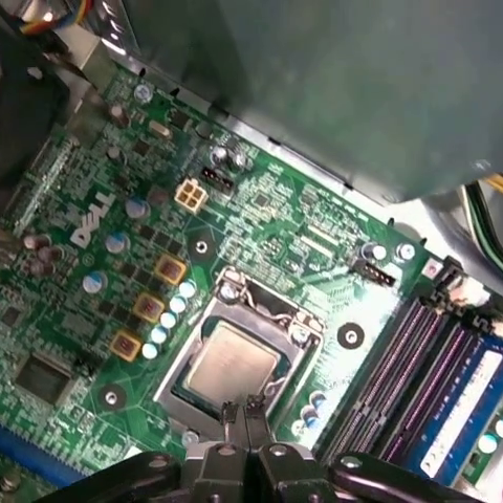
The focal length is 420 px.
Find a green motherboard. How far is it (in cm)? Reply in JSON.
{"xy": [132, 222], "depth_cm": 17.9}
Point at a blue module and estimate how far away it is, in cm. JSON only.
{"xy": [449, 437], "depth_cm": 15.7}
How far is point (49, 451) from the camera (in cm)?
17.6
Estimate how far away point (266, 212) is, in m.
0.180
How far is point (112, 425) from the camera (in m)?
0.177
